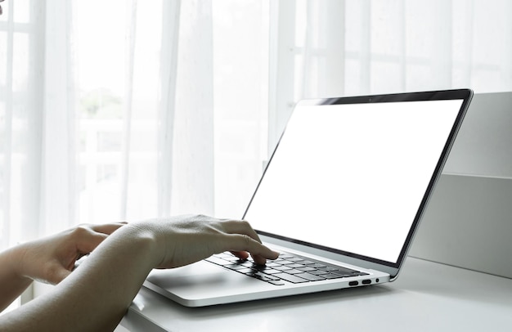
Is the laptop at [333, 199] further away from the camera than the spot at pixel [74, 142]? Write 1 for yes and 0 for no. 0
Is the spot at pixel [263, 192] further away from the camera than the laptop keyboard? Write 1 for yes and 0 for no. 1
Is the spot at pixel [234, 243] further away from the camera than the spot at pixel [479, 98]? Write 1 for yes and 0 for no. 0
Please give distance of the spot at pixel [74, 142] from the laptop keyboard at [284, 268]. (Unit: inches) 19.3
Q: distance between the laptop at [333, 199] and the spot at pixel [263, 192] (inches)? 5.3
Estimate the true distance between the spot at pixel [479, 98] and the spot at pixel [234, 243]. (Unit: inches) 14.3
